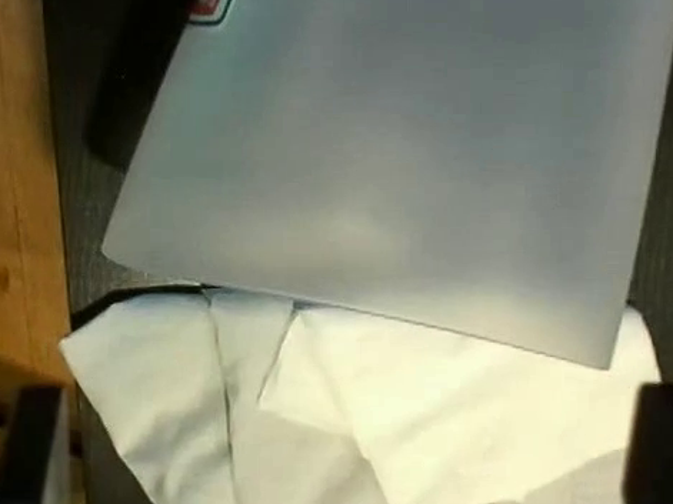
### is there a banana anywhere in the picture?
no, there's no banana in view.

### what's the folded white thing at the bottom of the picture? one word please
cloth

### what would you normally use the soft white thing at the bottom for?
wiping or drying things

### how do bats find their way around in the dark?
most bats make high-pitched sounds and listen for the echoes.

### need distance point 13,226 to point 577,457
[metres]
0.92 meters.

